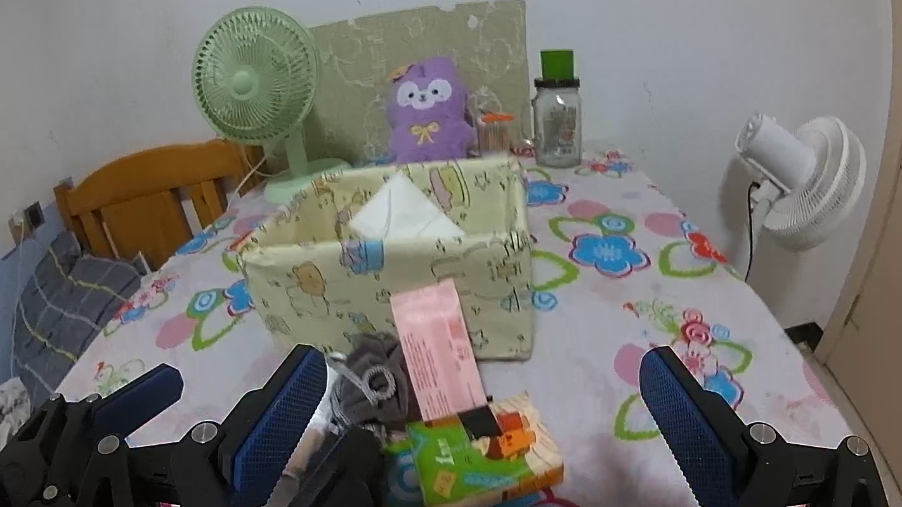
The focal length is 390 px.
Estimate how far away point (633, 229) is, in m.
0.412
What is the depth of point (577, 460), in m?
0.187
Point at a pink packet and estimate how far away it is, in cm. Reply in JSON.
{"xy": [438, 351], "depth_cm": 21.4}
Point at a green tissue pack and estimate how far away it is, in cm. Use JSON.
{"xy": [486, 459], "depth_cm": 17.3}
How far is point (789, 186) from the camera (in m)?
0.564
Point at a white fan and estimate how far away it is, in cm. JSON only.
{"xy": [797, 180], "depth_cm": 54.6}
